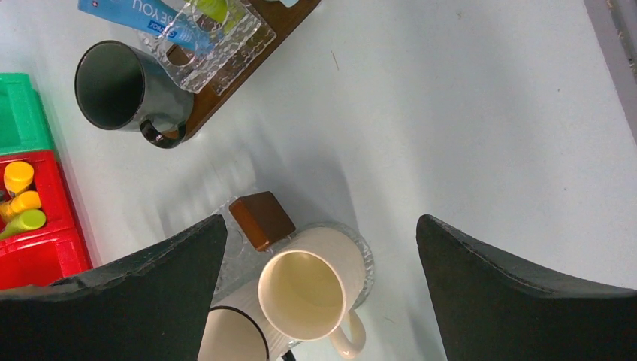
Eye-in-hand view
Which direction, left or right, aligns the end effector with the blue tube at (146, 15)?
left

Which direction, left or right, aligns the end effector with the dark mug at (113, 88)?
left

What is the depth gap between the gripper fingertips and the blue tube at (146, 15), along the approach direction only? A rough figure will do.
~22 cm

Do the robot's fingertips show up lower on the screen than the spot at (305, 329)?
no

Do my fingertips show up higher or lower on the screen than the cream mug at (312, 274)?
higher

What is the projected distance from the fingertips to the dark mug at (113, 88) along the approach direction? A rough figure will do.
~24 cm

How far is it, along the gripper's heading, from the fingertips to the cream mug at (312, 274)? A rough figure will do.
~8 cm

